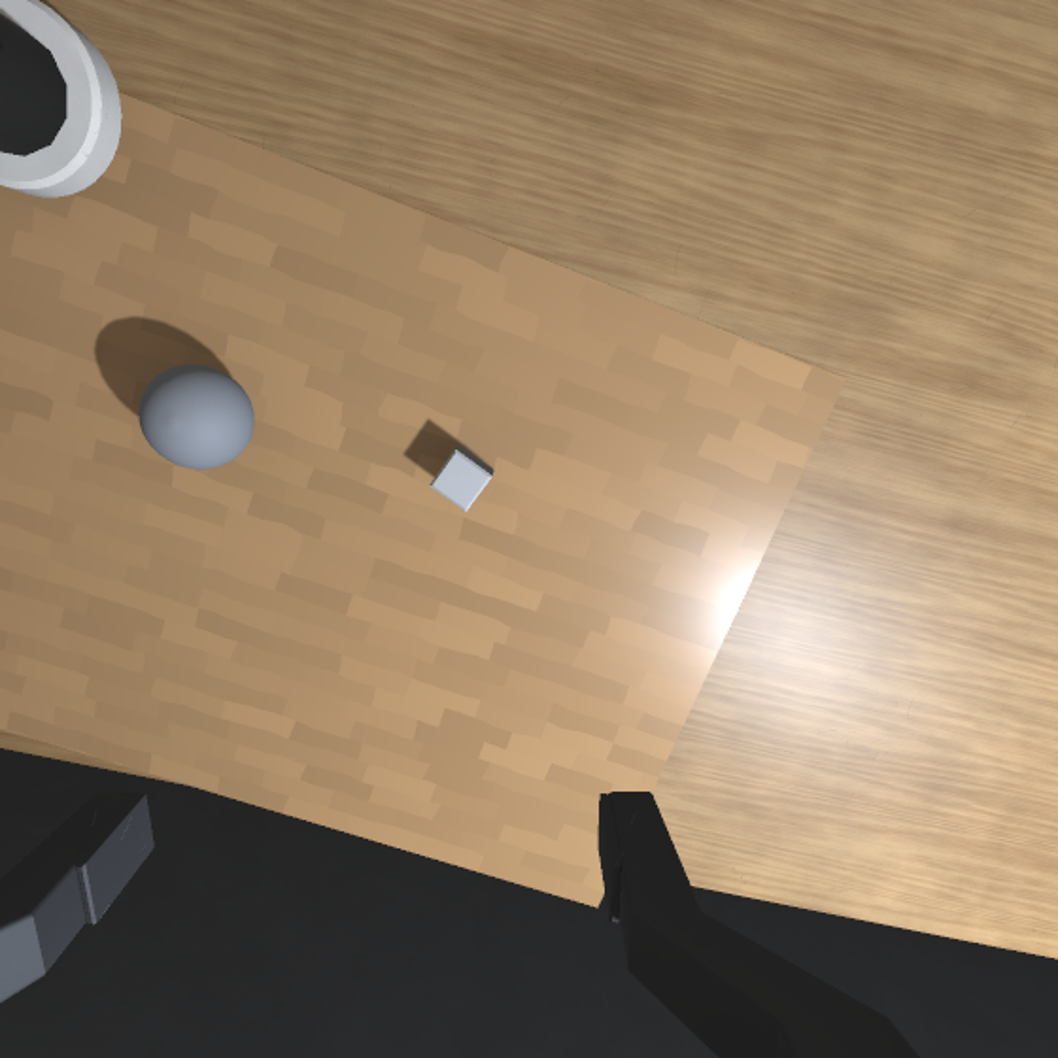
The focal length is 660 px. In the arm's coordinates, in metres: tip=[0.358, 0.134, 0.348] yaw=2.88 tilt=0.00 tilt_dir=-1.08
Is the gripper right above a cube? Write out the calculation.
Cube: pixel (461, 478)
Going straight down, the gripper lands at: (480, 493)
Offset right in the picture ≈ -0.009 m
Offset up in the picture ≈ 0.013 m
Picture right, in the arm's axes = (cos(yaw), sin(yaw)) = (cos(2.88), sin(2.88)) = (-0.966, 0.259)
Picture up, in the arm's axes = (-sin(yaw), cos(yaw)) = (-0.259, -0.966)
Move = offset right * picture right + offset up * picture up = -0.009 * (-0.966, 0.259) + 0.013 * (-0.259, -0.966) = (0.005, -0.015) m
New position = tip + move = (0.358, 0.134) + (0.005, -0.015) = (0.363, 0.119) m
Length of the move = sqrt(0.005^2 + (-0.015)^2) = 0.016 m
Lined up (within 0.02 m)? 0.016 < 0.02, so yes
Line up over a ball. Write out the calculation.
Ball: pixel (195, 416)
Going straight down, the gripper lands at: (480, 493)
Offset right in the picture ≈ -0.142 m
Offset up in the picture ≈ 0.049 m
Picture right, in the arm's axes = (cos(yaw), sin(yaw)) = (cos(2.88), sin(2.88)) = (-0.966, 0.259)
Picture up, in the arm's axes = (-sin(yaw), cos(yaw)) = (-0.259, -0.966)
Move = offset right * picture right + offset up * picture up = -0.142 * (-0.966, 0.259) + 0.049 * (-0.259, -0.966) = (0.124, -0.084) m
New position = tip + move = (0.358, 0.134) + (0.124, -0.084) = (0.482, 0.050) m
Length of the move = sqrt(0.124^2 + (-0.084)^2) = 0.150 m
Lined up to begin with (within 0.02 m)? 0.150 >= 0.02, so no
